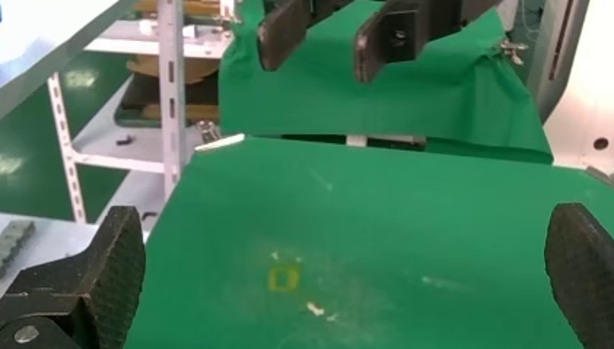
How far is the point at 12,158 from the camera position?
7.729ft

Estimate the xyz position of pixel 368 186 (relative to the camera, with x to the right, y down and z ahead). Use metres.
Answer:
(0.078, 0.015, 0.819)

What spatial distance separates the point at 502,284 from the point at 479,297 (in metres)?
0.04

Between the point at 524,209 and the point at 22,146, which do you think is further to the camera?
the point at 22,146

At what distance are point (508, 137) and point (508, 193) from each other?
56.9 cm

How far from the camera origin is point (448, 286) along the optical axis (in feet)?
2.20

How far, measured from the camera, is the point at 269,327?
61.0cm

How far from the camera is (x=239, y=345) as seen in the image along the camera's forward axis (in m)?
0.59

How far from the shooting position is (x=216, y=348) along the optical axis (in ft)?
1.92

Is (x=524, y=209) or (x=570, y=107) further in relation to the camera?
(x=570, y=107)

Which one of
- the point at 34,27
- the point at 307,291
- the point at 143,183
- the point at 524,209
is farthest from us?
the point at 143,183

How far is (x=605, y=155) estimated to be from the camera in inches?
88.06

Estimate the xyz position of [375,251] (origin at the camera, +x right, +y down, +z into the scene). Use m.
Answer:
(0.076, 0.087, 0.713)

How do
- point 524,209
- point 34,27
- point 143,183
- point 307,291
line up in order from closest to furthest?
1. point 34,27
2. point 307,291
3. point 524,209
4. point 143,183

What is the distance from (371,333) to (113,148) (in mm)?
1284

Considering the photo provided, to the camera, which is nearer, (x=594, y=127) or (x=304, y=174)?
(x=304, y=174)

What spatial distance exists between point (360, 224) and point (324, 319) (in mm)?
160

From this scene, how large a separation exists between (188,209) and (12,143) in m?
1.95

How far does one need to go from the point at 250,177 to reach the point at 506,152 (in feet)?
2.51

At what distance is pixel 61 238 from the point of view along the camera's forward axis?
855mm

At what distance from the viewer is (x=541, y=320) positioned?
637 mm

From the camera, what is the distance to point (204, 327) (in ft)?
1.99

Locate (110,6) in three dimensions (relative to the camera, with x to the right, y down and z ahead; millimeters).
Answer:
(-180, -153, 579)
